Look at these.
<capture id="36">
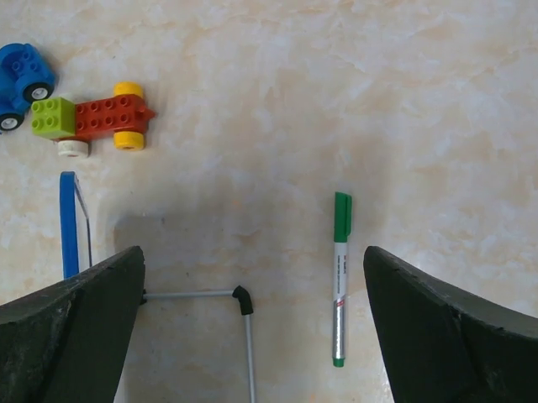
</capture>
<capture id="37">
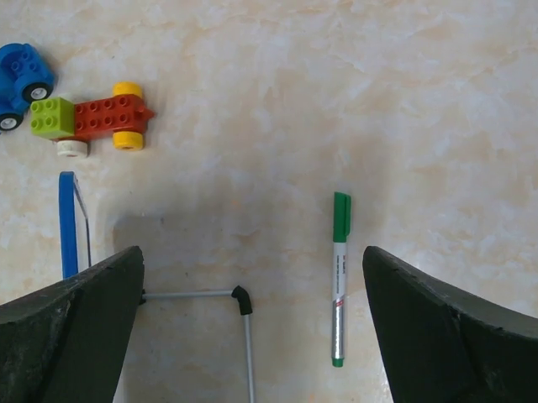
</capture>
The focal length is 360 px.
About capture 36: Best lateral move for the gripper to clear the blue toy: right.
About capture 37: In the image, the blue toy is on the left.
